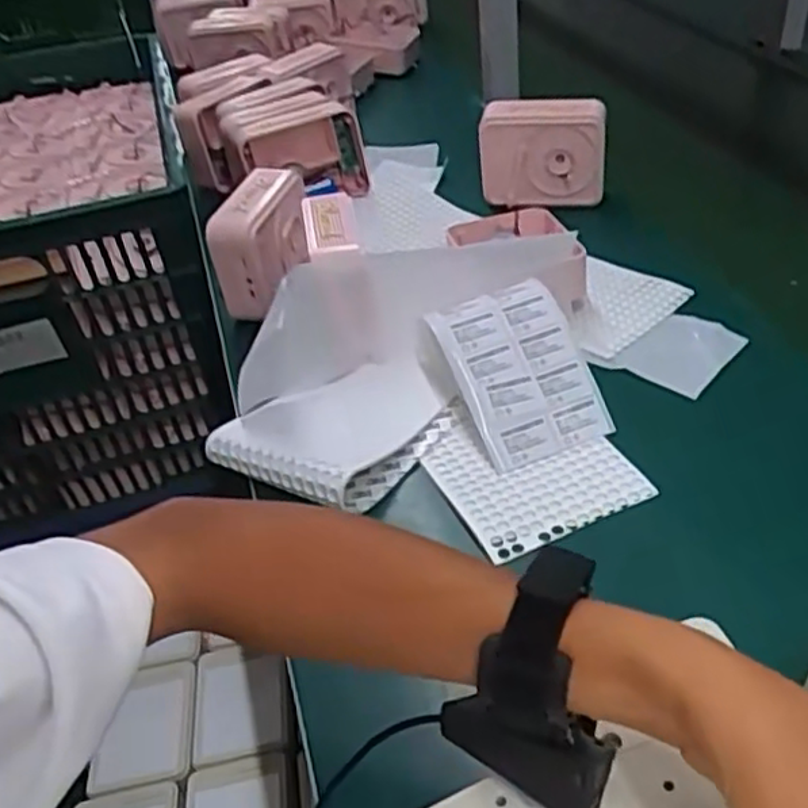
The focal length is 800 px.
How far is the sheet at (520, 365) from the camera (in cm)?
59.0
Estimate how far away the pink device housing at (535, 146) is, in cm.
83.7
